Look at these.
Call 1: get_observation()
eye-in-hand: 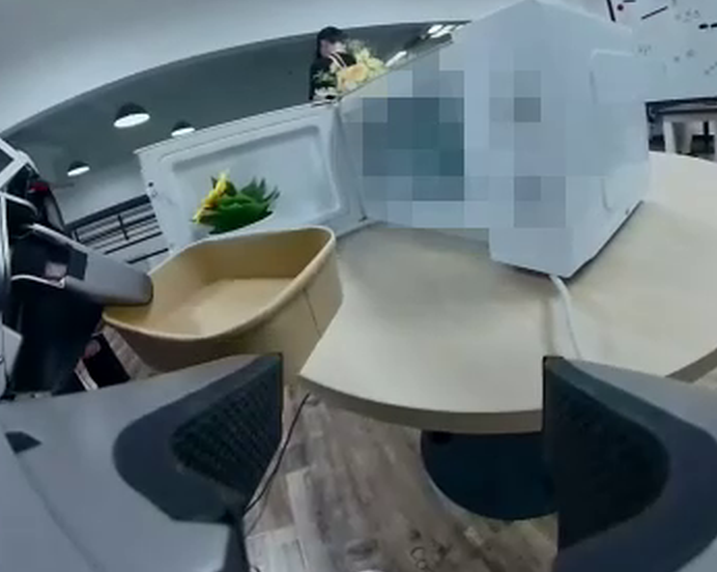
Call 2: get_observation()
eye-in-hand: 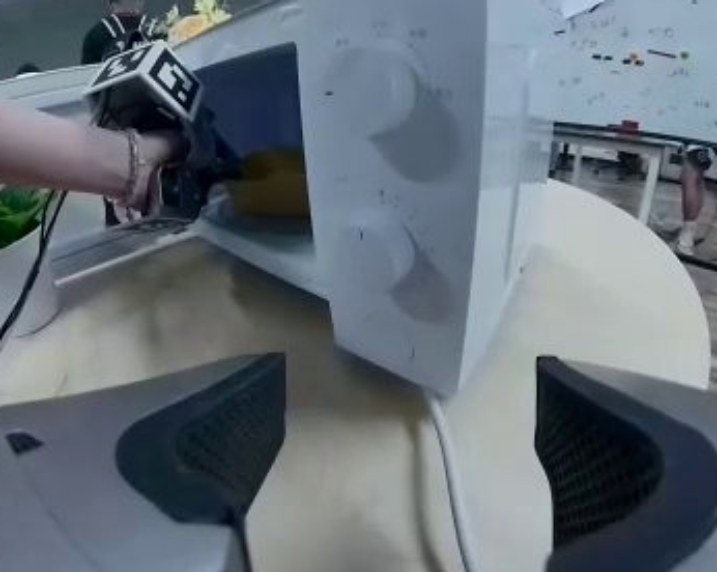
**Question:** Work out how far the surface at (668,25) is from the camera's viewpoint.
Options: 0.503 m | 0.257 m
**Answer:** 0.503 m

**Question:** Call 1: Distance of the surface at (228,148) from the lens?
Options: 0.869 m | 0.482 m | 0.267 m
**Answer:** 0.482 m

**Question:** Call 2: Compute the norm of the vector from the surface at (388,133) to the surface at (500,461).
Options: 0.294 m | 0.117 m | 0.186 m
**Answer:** 0.186 m

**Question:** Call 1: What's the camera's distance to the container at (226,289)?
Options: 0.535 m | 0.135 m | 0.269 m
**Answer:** 0.269 m

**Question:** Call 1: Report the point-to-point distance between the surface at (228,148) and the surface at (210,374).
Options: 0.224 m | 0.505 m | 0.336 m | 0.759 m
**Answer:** 0.505 m

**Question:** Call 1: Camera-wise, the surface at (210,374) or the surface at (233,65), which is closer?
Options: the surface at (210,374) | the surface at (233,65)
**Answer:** the surface at (210,374)

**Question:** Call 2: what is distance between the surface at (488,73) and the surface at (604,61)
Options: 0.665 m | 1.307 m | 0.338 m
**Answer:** 1.307 m

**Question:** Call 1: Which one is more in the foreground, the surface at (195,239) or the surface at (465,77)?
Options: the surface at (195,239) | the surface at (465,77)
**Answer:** the surface at (465,77)

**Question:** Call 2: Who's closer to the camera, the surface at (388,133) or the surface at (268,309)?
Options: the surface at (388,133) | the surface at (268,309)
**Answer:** the surface at (388,133)

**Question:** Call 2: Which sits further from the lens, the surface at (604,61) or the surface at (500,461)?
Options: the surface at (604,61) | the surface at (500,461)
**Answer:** the surface at (604,61)

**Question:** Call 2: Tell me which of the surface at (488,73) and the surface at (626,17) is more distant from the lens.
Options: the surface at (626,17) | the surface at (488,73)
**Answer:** the surface at (626,17)

